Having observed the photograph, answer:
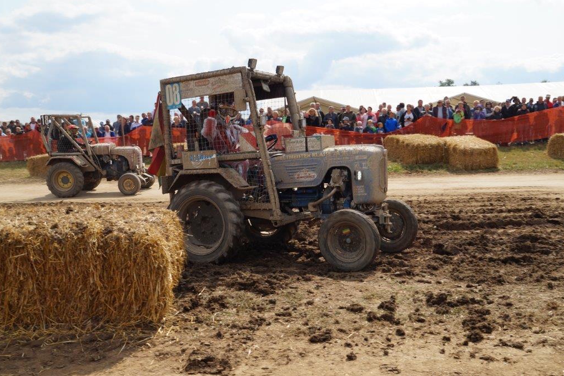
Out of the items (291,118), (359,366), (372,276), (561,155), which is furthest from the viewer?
(561,155)

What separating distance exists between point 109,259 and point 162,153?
10.4ft

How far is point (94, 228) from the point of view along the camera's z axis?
5.37 m

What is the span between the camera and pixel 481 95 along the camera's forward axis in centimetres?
2762

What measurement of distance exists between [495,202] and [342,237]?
500cm

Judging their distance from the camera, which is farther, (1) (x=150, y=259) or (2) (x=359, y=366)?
(1) (x=150, y=259)

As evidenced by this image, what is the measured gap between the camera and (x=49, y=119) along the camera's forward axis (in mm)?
15532

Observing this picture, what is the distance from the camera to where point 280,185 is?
786 cm

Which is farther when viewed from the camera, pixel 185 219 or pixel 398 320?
pixel 185 219

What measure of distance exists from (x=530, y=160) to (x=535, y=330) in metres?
14.1

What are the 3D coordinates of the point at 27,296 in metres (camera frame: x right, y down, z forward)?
(-2.34, 0.99, 5.35)

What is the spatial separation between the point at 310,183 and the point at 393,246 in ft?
4.77

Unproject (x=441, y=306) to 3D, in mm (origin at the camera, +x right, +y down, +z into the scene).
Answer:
(1566, 1164, 5736)

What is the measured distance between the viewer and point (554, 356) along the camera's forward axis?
4565mm

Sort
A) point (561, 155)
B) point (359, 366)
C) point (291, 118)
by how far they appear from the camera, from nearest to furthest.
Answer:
point (359, 366), point (291, 118), point (561, 155)

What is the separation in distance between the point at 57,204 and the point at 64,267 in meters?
2.86

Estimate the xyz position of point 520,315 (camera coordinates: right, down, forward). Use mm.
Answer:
(2232, 1187, 5444)

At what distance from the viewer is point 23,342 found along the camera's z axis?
5.16 meters

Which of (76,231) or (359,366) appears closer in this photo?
(359,366)

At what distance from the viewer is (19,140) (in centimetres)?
2313

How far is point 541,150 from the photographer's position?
62.7ft

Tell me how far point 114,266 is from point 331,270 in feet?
9.41

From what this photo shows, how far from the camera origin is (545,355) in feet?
15.1
